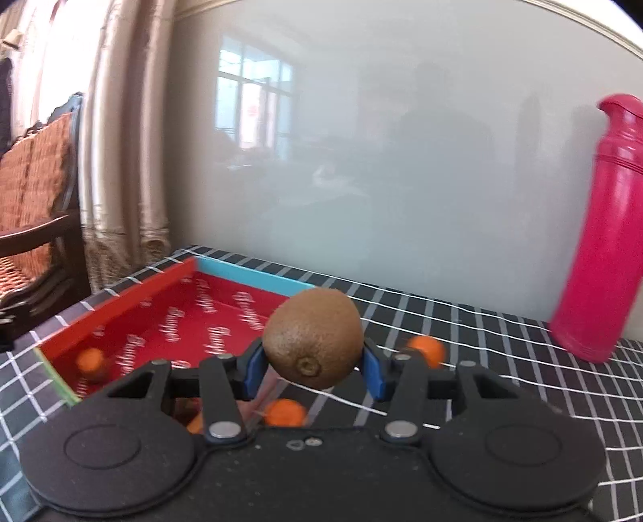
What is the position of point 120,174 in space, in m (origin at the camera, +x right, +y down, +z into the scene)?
(-0.393, -0.203, 0.489)

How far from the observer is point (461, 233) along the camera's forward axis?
414mm

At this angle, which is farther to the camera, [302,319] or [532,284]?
[532,284]

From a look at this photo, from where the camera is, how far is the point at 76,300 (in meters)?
0.584

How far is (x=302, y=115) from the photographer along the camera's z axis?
444mm

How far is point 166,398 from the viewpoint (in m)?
0.070

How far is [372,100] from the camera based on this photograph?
0.396m

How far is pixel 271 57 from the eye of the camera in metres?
0.422

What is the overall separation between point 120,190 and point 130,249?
12.8cm

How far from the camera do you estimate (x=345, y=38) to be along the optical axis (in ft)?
1.213

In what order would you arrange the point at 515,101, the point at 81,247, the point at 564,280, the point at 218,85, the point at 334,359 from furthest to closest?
1. the point at 81,247
2. the point at 218,85
3. the point at 564,280
4. the point at 515,101
5. the point at 334,359

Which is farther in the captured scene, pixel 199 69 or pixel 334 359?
pixel 199 69

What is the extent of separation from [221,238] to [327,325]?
522 mm

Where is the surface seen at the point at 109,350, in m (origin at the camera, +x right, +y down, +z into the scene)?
(-0.207, 0.077, 0.242)

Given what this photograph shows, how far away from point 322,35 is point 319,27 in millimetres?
18

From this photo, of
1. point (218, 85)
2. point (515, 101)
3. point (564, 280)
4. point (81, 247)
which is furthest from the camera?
point (81, 247)

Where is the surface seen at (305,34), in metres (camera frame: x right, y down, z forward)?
(-0.016, -0.405, 0.387)

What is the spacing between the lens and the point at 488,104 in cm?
33.1

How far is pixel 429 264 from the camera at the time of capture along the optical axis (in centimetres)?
44.9

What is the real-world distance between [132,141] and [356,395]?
0.605m

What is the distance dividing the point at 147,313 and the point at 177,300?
0.162 ft

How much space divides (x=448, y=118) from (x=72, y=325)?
521mm
